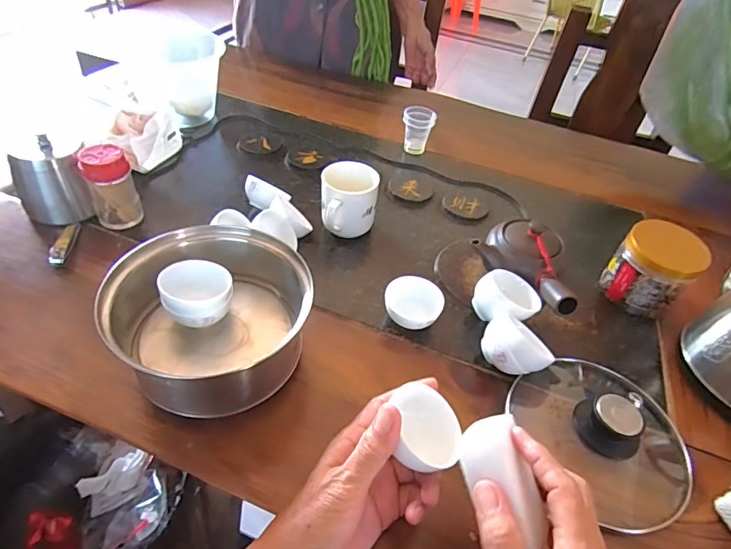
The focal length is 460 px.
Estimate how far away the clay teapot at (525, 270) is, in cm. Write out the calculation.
Edges: (519, 221), (567, 315)
Actual size ≈ 12.4 cm
Size in the image = √((567 - 519)² + (315 - 221)²) = 106 px
Depth = focal length · actual size / size in the image = 460 · 12.4 / 106 = 53.8 cm
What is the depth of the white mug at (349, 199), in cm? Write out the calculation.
Edges: (349, 160), (349, 238)
Actual size ≈ 10.0 cm
Size in the image = 238 - 160 = 78 px
Depth = focal length · actual size / size in the image = 460 · 10.0 / 78 = 59.0 cm
